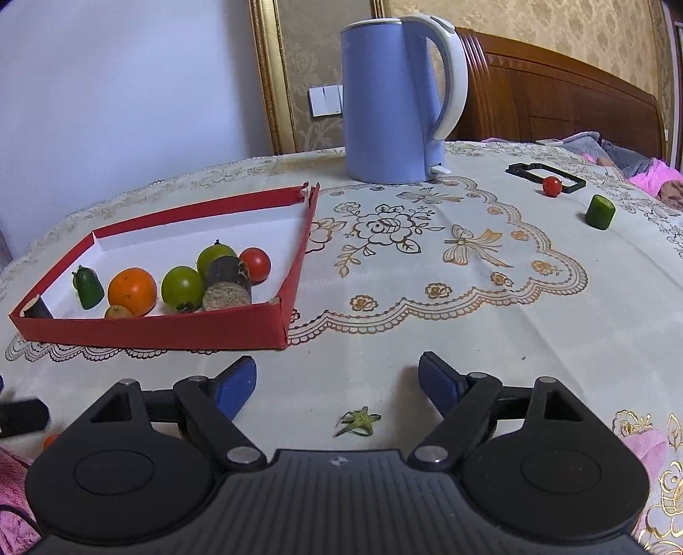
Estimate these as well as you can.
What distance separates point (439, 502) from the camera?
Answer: 4.3 centimeters
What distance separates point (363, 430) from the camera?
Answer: 13.3 centimeters
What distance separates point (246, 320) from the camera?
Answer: 16.9 centimeters
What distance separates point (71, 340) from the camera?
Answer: 19.3 centimeters
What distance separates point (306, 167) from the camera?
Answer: 51.3 centimeters
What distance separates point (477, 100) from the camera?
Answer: 80.8 centimeters
